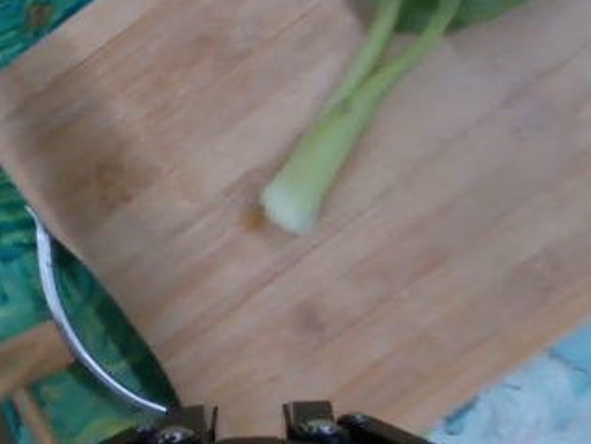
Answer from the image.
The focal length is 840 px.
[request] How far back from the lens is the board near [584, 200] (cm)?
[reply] 36.5 centimetres
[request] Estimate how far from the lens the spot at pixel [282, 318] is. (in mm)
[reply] 369 millimetres
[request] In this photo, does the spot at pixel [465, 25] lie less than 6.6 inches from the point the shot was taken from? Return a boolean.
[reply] False
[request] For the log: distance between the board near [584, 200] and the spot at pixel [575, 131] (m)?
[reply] 0.030 metres
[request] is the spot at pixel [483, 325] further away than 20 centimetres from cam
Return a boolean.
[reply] True
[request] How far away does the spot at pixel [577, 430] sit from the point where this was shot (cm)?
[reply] 39.8 centimetres
